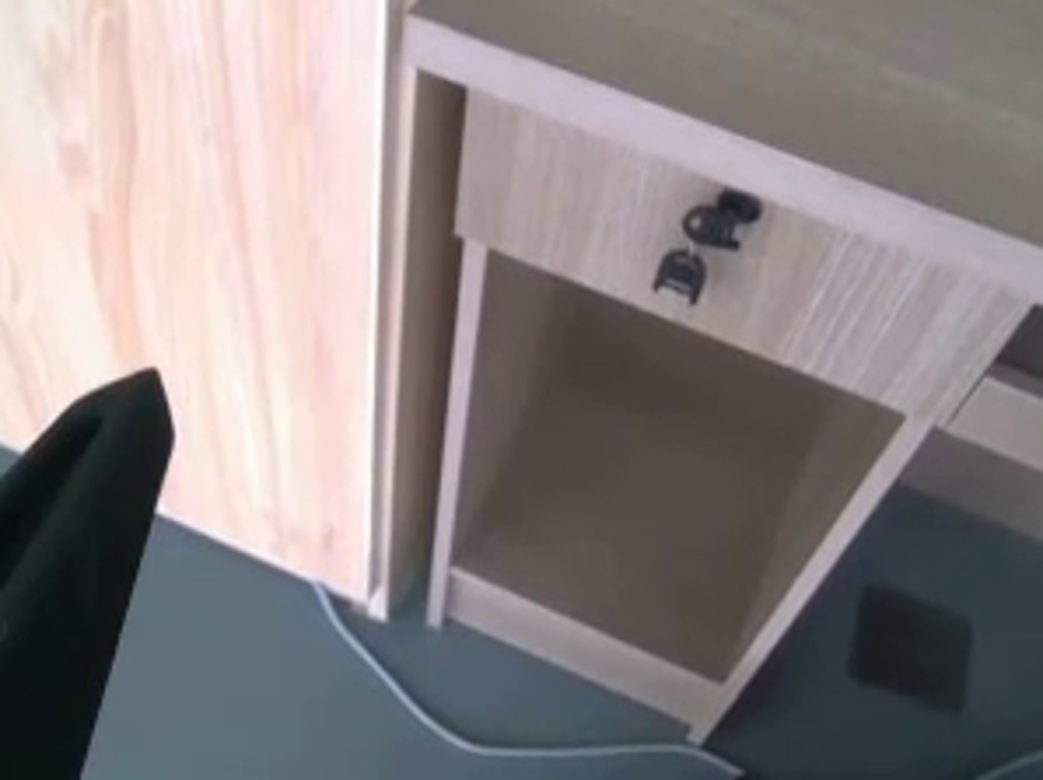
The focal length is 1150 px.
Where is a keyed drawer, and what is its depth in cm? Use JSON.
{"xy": [827, 302], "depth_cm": 58.7}
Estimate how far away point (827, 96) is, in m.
0.532
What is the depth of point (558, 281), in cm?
93.8
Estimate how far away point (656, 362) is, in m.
1.233
